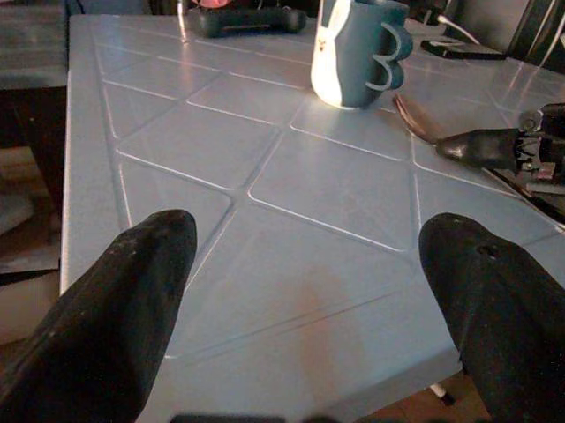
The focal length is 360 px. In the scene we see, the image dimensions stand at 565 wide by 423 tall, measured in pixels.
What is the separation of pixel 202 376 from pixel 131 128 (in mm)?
214

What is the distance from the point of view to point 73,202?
7.99 inches

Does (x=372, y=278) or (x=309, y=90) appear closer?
(x=372, y=278)

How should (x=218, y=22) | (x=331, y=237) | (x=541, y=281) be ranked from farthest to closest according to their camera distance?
(x=218, y=22)
(x=331, y=237)
(x=541, y=281)

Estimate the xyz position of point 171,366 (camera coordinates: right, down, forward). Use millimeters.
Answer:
(-43, 59, 134)

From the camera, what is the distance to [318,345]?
145mm

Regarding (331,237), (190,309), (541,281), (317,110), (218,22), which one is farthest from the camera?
(218,22)

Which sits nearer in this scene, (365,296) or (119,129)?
(365,296)

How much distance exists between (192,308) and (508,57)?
76.9 centimetres

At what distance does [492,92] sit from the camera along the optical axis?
0.454 meters

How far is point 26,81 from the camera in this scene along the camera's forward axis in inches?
13.81

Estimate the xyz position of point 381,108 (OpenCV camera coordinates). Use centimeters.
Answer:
(9.5, -10.2, 35.6)

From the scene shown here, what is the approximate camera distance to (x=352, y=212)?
217 mm

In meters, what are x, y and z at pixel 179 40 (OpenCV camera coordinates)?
(-0.150, -0.237, 0.494)

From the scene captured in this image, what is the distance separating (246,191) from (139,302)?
0.160 metres

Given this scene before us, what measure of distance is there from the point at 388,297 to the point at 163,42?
1.539 ft

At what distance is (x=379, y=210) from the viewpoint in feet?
0.726

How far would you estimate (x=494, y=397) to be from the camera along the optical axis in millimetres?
69

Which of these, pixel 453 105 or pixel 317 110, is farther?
pixel 453 105

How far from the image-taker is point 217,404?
0.123 m

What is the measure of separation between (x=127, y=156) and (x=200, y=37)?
1.155 ft

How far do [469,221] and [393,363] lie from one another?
7.6 centimetres

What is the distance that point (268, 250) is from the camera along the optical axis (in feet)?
0.606
